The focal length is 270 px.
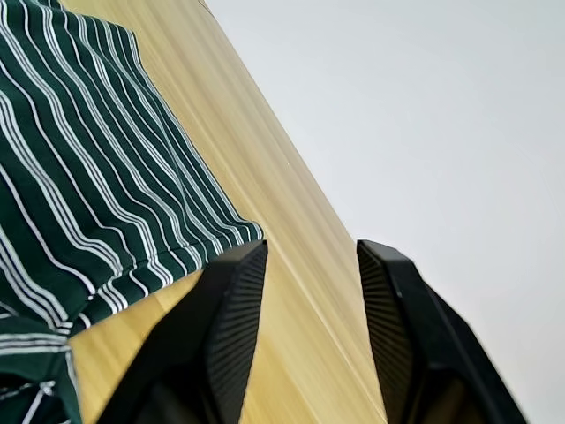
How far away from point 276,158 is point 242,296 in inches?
19.83

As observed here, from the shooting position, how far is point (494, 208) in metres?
0.586

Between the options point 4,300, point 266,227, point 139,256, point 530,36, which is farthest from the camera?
point 530,36

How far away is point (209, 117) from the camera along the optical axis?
411 mm

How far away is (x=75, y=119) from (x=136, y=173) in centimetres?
5.6

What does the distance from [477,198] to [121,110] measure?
671 millimetres

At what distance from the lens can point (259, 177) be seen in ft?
1.436

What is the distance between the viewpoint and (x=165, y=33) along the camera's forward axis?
424 mm

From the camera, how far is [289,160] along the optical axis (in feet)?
1.977

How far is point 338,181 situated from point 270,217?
316mm

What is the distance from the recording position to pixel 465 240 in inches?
24.20

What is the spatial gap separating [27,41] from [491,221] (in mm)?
778

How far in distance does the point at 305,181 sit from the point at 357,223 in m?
0.170

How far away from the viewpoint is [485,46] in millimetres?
523

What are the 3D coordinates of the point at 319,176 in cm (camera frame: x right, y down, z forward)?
(8.7, -12.8, 66.3)

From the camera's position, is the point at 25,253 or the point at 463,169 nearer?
the point at 25,253

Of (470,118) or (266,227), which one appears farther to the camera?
(470,118)

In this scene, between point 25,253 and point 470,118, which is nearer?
point 25,253

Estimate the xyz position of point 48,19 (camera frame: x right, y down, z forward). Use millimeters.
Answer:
(-211, -186, 233)

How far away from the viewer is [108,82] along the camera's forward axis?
0.264 metres

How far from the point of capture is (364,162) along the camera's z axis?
63.4 cm

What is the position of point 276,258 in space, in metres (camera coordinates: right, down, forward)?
(-0.010, 0.041, 0.361)

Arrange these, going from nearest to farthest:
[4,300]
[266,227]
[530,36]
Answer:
[4,300] < [266,227] < [530,36]
